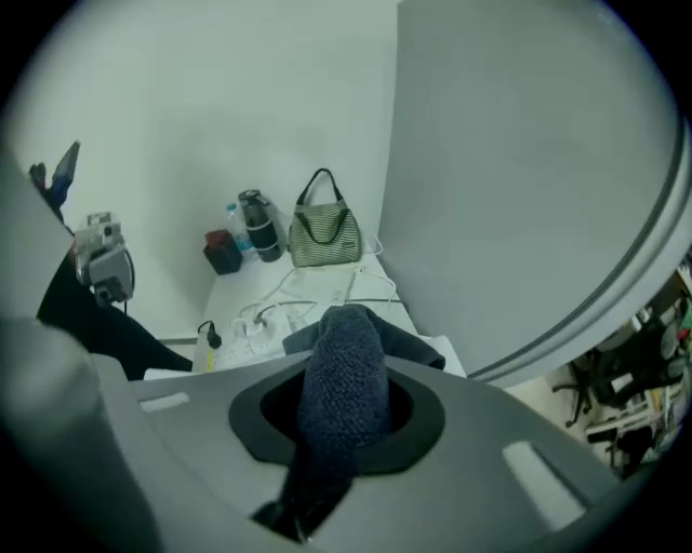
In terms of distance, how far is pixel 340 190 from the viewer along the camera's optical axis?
0.513 meters

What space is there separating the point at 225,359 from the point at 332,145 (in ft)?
2.066

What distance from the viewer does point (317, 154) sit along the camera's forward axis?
1.374 feet

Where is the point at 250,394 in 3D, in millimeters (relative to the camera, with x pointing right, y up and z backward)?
(-39, -51, -54)

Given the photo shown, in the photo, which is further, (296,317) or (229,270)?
(229,270)

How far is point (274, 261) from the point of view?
559 mm

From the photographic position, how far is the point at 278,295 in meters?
0.441

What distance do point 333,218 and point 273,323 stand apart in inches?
12.53

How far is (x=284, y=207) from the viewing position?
20.23 inches

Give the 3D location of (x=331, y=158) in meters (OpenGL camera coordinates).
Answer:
(-0.038, 0.345, -0.434)

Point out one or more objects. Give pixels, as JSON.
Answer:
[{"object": "knitted cloth", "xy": [344, 378]}]

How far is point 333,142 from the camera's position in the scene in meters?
0.401

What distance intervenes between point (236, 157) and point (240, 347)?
0.511 m

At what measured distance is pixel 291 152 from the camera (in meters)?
0.399

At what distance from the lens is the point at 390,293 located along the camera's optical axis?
16.85 inches

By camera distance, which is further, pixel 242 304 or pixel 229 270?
pixel 229 270

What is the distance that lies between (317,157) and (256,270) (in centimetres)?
41.9
